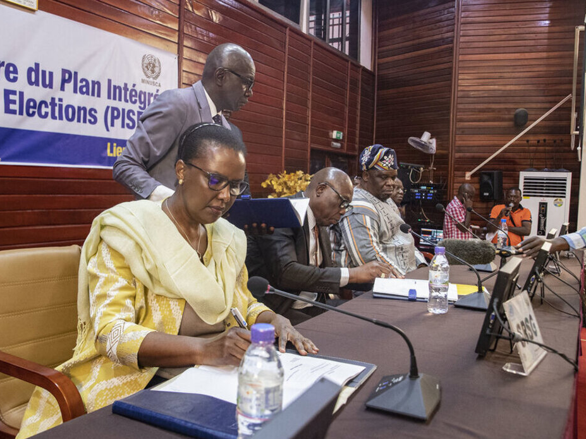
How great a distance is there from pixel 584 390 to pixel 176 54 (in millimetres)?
4160

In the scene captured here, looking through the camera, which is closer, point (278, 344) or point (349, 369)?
point (349, 369)

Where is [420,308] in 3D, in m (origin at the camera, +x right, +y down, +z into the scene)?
(0.50, 0.35, 1.99)

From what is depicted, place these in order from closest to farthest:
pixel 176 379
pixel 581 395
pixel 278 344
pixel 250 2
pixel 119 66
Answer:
1. pixel 176 379
2. pixel 278 344
3. pixel 581 395
4. pixel 119 66
5. pixel 250 2

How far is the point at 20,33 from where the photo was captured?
314cm

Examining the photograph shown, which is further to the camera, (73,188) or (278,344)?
(73,188)

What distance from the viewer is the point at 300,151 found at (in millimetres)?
6748

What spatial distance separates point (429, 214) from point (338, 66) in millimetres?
2828

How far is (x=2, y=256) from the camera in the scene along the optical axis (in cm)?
149

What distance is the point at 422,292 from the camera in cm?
219

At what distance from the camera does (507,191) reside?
311 inches

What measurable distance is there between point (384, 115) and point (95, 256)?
803 cm

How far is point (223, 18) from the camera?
5.24m

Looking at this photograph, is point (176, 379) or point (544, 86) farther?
point (544, 86)

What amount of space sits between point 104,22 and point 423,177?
594cm

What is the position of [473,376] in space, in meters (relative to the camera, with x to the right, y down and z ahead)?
(0.43, 0.38, 1.22)

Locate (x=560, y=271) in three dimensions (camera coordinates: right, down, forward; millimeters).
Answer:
(1554, 302, 2991)

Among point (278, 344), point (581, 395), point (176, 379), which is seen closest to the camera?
point (176, 379)

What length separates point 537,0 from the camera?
786 cm

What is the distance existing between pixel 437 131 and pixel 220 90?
22.0 ft

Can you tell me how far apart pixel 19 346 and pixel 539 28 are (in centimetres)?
860

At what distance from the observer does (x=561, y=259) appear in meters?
3.57

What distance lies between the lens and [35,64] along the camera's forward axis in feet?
10.5
